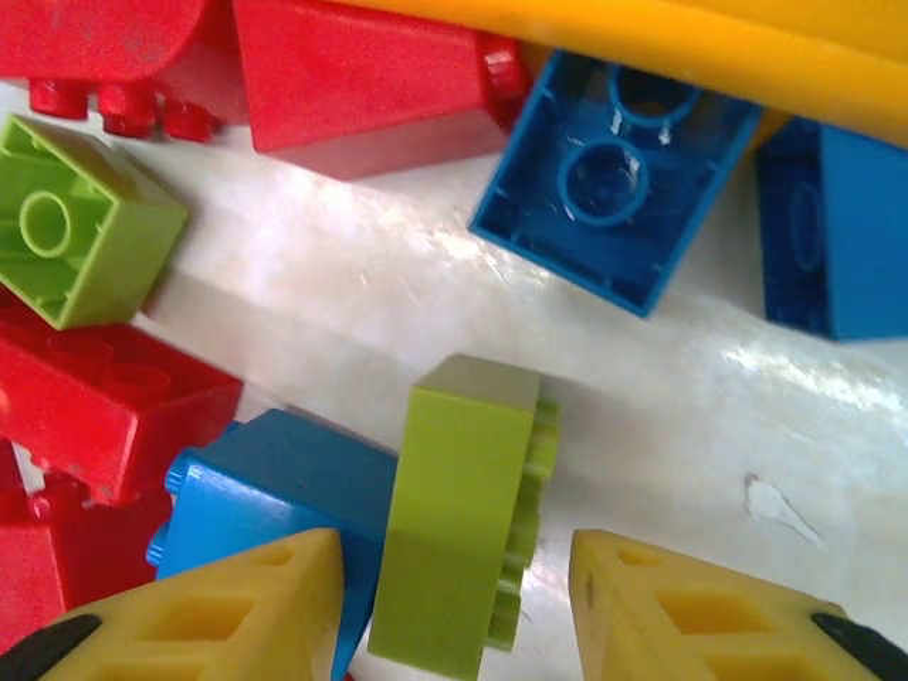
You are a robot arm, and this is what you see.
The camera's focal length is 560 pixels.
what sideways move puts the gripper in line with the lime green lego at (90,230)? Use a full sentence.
The left/right gap between the gripper fingers and the lime green lego at (90,230) measures 0.075 metres left.
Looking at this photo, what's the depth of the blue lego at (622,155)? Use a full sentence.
From where the picture was taken, the blue lego at (622,155) is about 0.086 metres away.
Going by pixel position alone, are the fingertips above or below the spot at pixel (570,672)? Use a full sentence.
The fingertips appear above the spot at pixel (570,672) in the picture.
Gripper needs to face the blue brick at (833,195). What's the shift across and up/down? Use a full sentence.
To face the blue brick at (833,195) head-on, the hand should translate 0.047 metres right and 0.059 metres up.
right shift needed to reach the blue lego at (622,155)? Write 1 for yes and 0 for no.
1
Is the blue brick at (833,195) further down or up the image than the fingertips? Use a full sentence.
The blue brick at (833,195) is further up in the image.
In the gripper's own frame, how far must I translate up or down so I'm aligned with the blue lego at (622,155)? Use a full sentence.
The up/down move of the end effector in its own frame that lines it up with the blue lego at (622,155) is 0.062 metres up.
